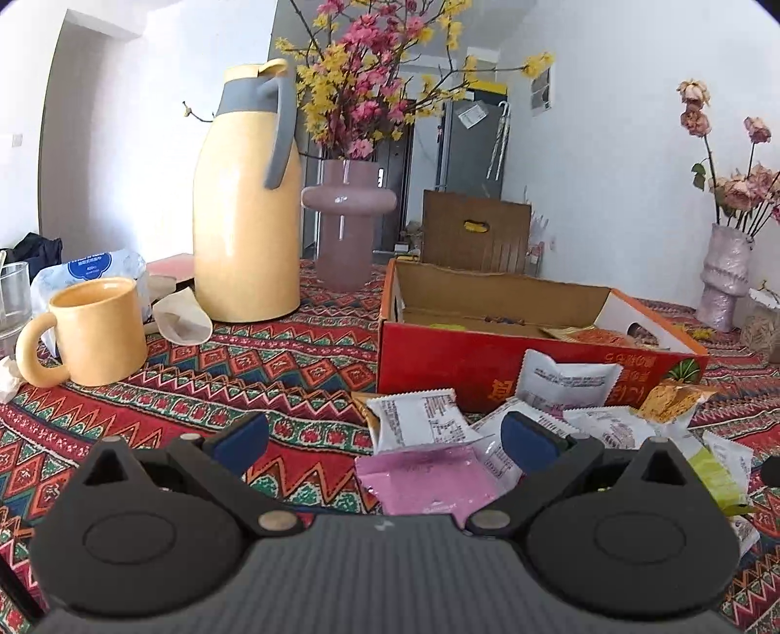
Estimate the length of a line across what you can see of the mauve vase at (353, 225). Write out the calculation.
True size ~ 19.4 cm
Edges: (340, 159), (366, 282)
Apparent size = sqrt((366 - 340)**2 + (282 - 159)**2) = 126 px
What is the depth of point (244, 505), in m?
0.062
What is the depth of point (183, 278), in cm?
52.3
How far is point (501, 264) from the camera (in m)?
1.254
